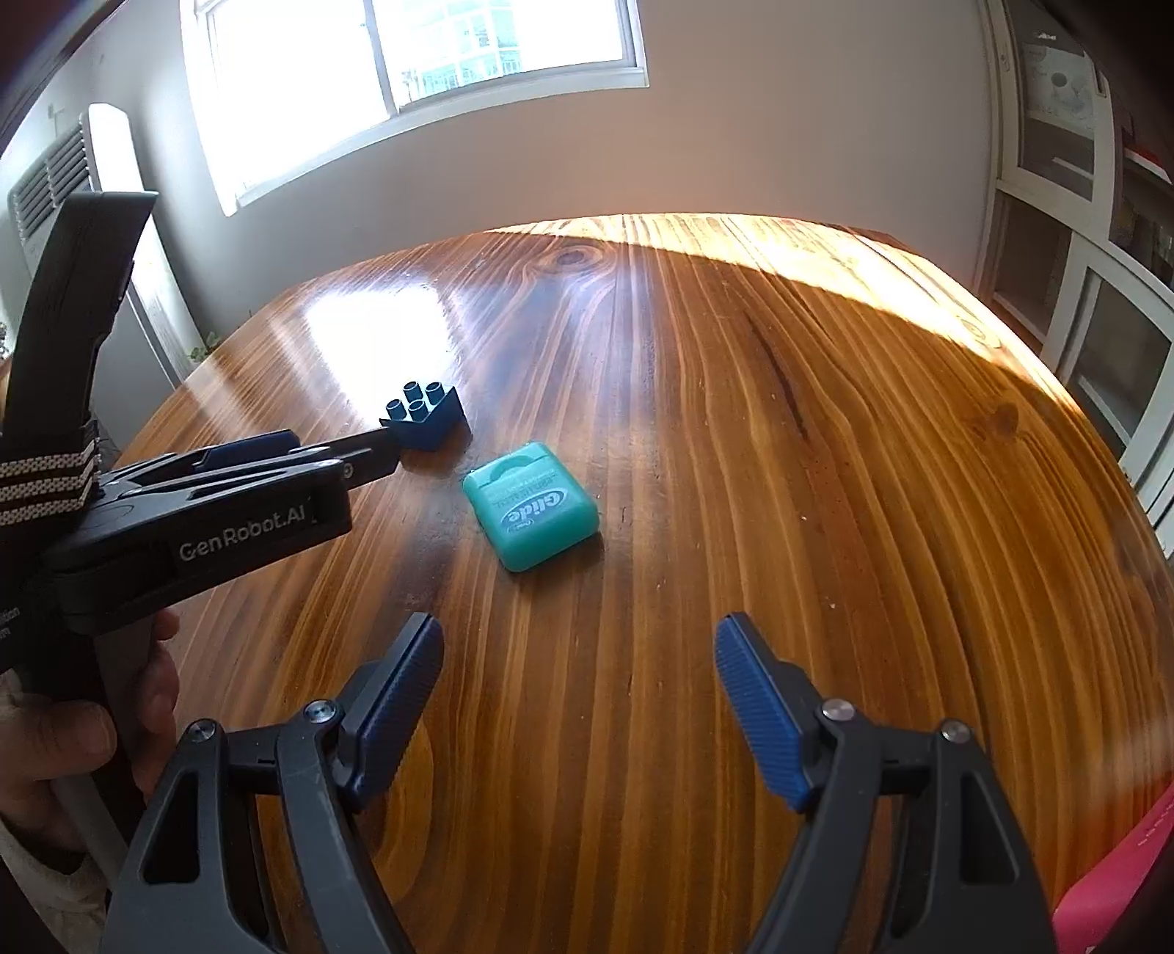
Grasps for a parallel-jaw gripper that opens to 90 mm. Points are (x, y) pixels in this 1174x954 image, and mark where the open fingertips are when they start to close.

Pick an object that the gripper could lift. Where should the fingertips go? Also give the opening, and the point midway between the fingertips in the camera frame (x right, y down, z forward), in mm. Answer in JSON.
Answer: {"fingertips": [[461, 547], [597, 481]], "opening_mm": 61, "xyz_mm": [-18, 5, 177]}

